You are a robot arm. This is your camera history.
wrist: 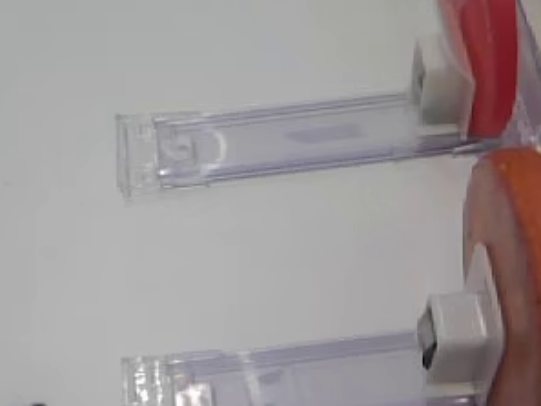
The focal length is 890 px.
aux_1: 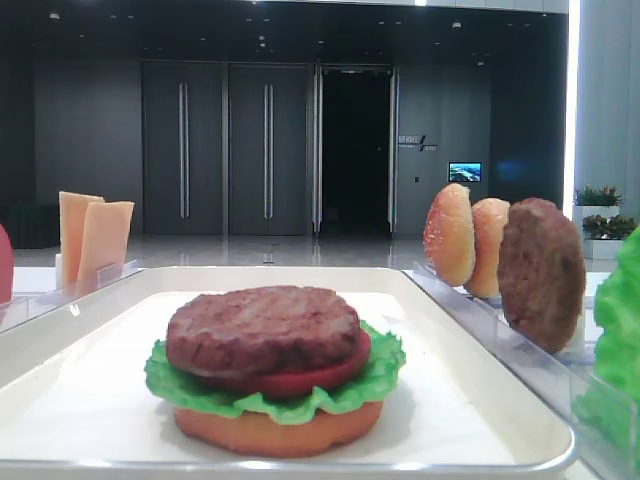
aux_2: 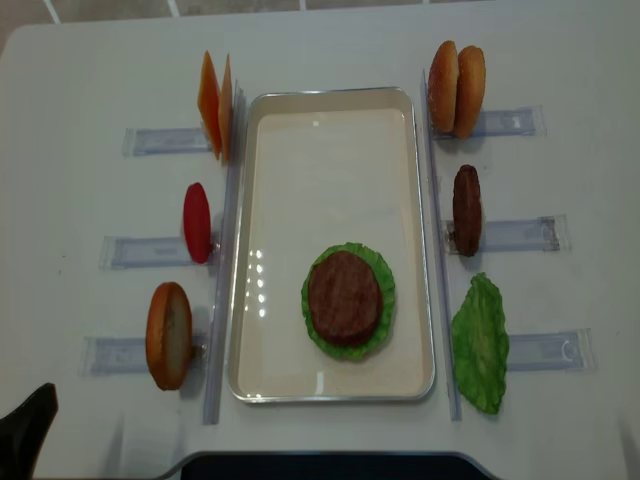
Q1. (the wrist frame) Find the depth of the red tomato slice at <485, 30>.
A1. about 326mm

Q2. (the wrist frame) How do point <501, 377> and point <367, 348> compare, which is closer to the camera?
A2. point <501, 377>

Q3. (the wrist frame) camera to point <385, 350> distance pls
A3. about 329mm

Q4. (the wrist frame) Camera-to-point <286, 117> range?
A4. about 391mm

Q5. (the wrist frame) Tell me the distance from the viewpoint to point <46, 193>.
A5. about 378mm

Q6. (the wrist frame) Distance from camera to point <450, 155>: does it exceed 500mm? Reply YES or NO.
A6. NO

